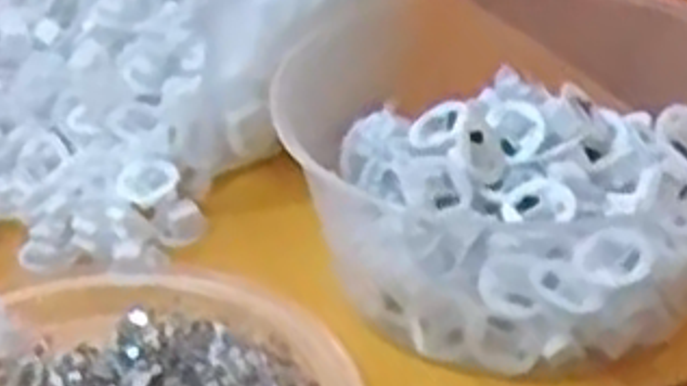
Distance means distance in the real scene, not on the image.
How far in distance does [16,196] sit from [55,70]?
4.39 inches

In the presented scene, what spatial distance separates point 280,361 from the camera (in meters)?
0.659

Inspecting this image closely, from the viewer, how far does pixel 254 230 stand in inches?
30.90

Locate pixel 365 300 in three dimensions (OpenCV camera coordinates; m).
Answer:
(0.010, 0.050, 0.670)

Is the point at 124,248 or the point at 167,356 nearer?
the point at 167,356

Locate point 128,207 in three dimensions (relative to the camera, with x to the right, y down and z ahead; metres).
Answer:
(-0.114, 0.008, 0.750)

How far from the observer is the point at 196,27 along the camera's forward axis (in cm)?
83.5

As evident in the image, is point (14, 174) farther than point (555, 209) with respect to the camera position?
Yes

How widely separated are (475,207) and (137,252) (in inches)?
7.10

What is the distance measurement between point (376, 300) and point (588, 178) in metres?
0.122

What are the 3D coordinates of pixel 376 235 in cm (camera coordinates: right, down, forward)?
(1.5, 2.0, 67.8)

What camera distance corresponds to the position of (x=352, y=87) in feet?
2.528

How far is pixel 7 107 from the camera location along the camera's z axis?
84.6 centimetres

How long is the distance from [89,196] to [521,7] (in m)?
0.256

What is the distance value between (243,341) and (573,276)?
15.5cm

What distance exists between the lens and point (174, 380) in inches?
24.91

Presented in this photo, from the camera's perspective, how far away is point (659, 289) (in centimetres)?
64.0

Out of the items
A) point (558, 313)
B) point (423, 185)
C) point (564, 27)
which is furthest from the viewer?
point (564, 27)

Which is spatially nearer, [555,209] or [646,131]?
[555,209]

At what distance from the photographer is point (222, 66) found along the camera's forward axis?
78.9 centimetres

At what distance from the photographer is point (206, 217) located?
2.560 ft

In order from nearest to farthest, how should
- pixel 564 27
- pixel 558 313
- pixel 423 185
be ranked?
pixel 558 313 < pixel 423 185 < pixel 564 27

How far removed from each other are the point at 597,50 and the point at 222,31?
0.210m
